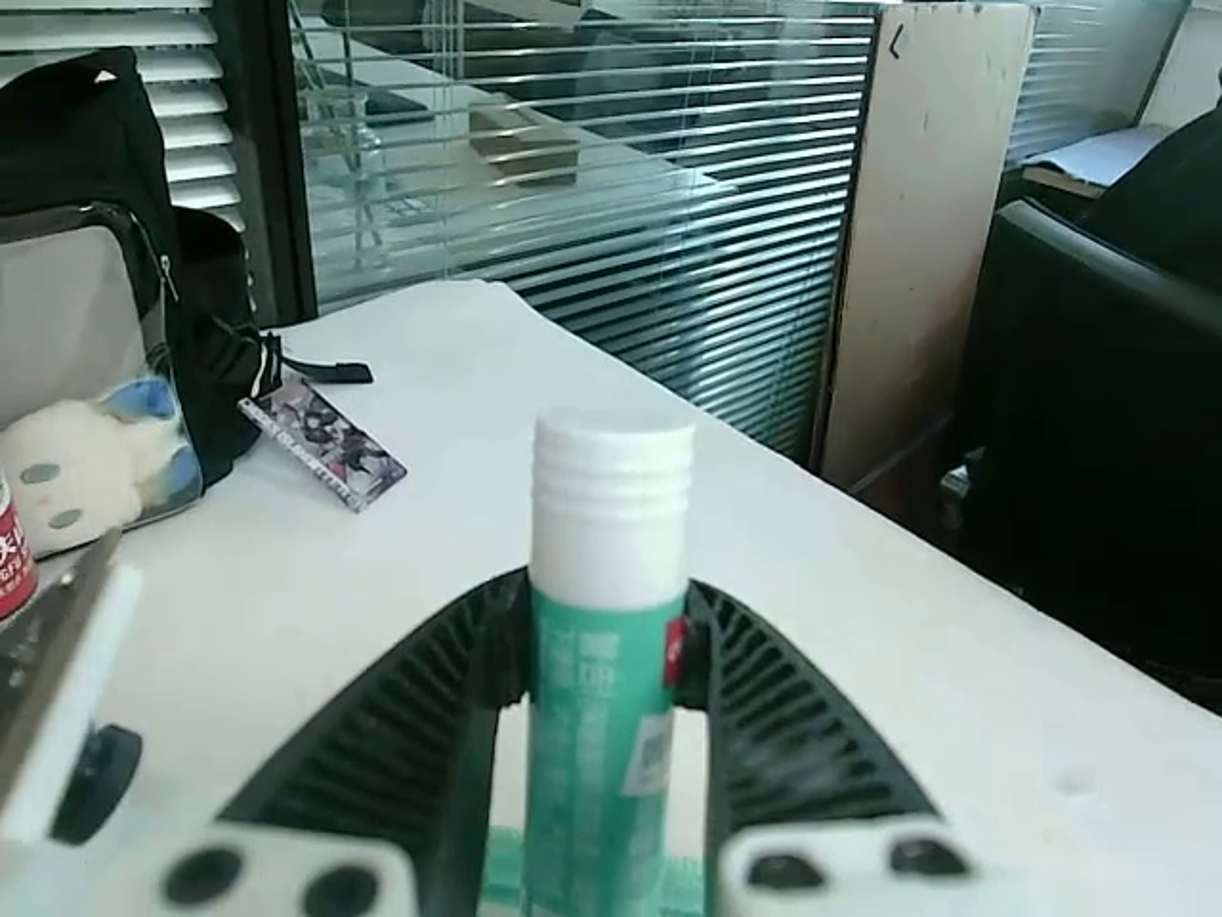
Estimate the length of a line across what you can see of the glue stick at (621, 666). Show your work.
Real size ≈ 2.1 cm
Edges: (531, 661), (674, 669)
Size in the image = sqrt((674 - 531)^2 + (669 - 661)^2) = 143 px
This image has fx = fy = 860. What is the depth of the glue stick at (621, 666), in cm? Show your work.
Depth = focal length * real size / size in the image = 860 * 2.1 / 143 = 12.6 cm
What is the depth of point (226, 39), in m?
0.61
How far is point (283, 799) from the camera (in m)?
0.08
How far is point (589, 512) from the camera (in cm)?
12.1
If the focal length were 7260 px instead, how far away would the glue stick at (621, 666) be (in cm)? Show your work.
Depth = focal length * real size / size in the image = 7260 * 2.1 / 143 = 106.6 cm
